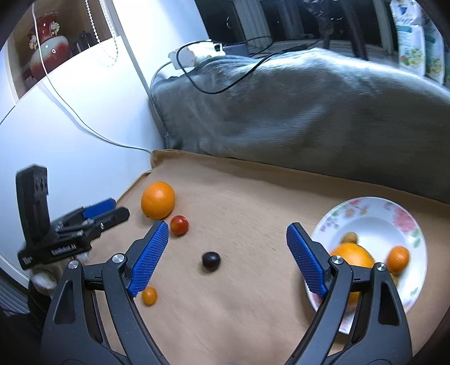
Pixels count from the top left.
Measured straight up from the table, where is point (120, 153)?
approximately 98 mm
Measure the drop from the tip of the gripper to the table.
approximately 115 mm
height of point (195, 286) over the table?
approximately 0 mm
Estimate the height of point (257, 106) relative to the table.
approximately 128 mm
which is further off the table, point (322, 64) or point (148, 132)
point (322, 64)
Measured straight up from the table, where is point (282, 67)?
approximately 182 mm
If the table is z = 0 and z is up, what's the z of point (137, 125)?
approximately 126 mm
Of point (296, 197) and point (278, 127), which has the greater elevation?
point (278, 127)
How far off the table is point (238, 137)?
approximately 76 mm
